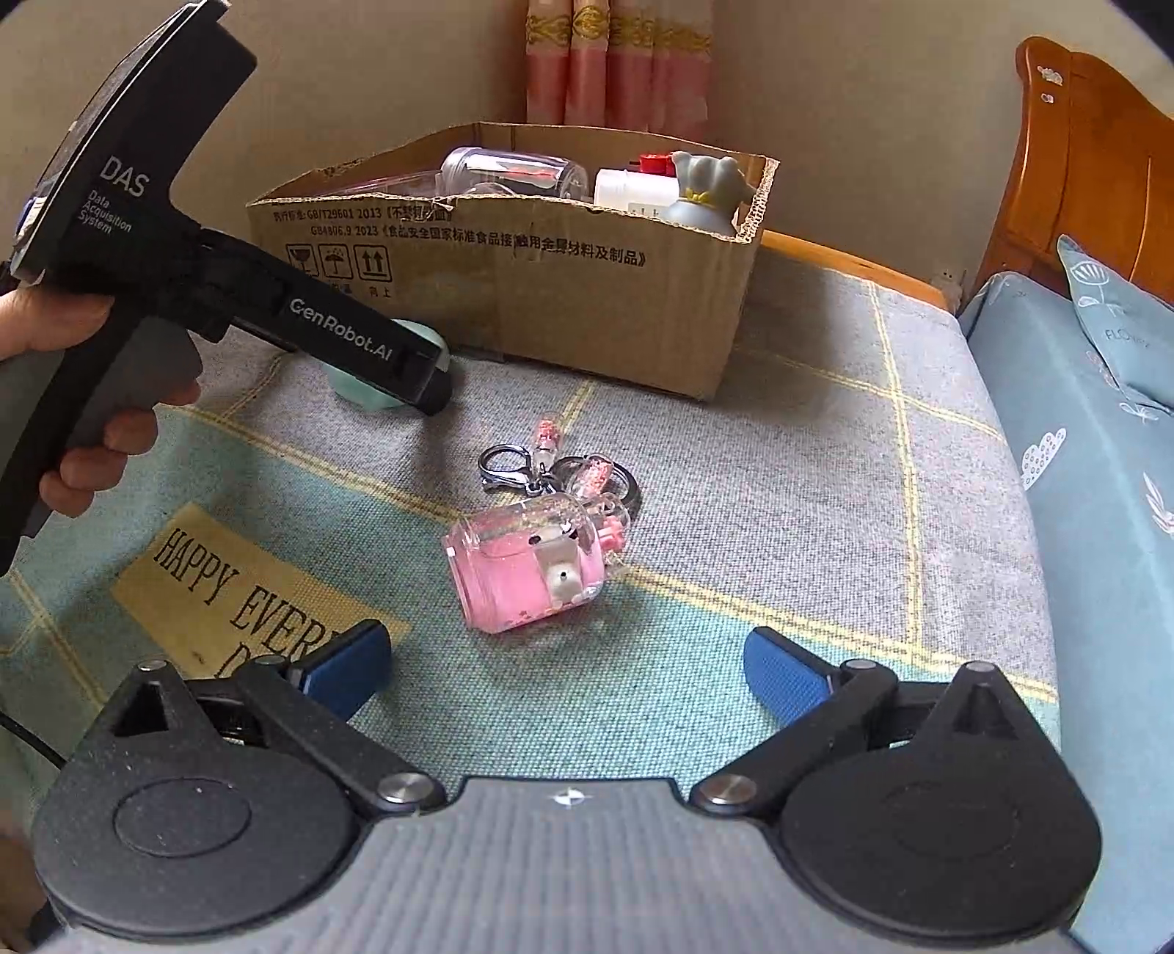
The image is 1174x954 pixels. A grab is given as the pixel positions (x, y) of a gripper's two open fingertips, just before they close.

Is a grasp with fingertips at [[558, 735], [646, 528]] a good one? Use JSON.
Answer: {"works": false, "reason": "slips"}

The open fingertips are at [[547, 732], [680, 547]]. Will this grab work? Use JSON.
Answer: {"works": false, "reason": "slips"}

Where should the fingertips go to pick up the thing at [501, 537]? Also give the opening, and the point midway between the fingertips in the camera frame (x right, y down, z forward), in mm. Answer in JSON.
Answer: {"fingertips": [[462, 674], [604, 508]], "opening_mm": 72, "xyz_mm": [-8, 24, 160]}

